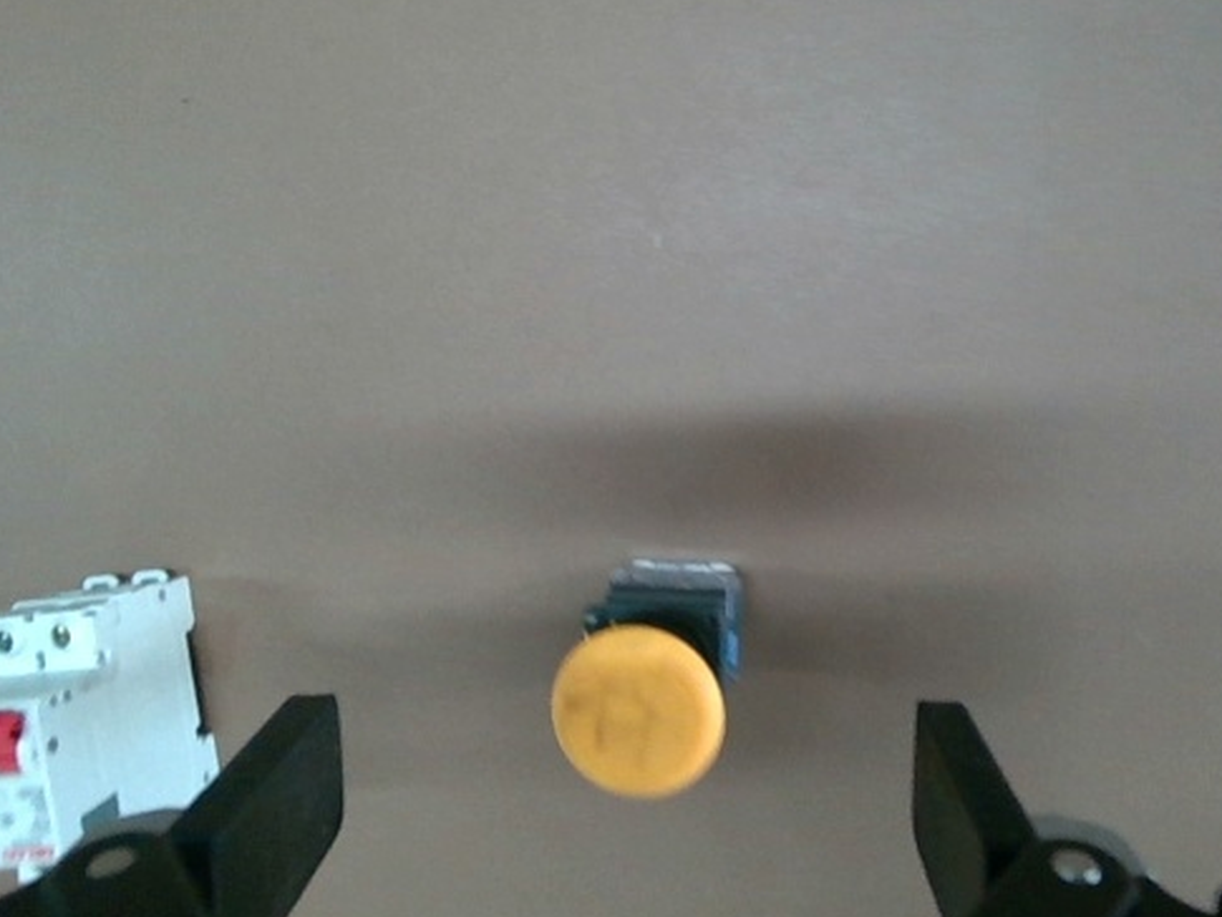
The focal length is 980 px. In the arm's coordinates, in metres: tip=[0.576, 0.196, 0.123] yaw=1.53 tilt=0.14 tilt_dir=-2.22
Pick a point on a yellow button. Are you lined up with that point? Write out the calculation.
Yellow button: at (636, 701)
Where the gripper would land: (710, 559)
Gap right in the image ≈ -0.009 m
Gap up in the image ≈ -0.016 m
Image right, in the arm's axes = (cos(yaw), sin(yaw)) = (cos(1.53), sin(1.53)) = (0.041, 0.999)
Image up, in the arm's axes = (-sin(yaw), cos(yaw)) = (-0.999, 0.041)
Move = gap right × image right + gap up × image up = -0.009 × (0.041, 0.999) + (-0.016) × (-0.999, 0.041) = (0.016, -0.010) m
Goal = tip + move = (0.576, 0.196) + (0.016, -0.010) = (0.592, 0.186) m
Length of the move = √(0.016² + (-0.010)²) = 0.019 m
Lined up (within 0.02 m)? 0.019 < 0.02, so yes
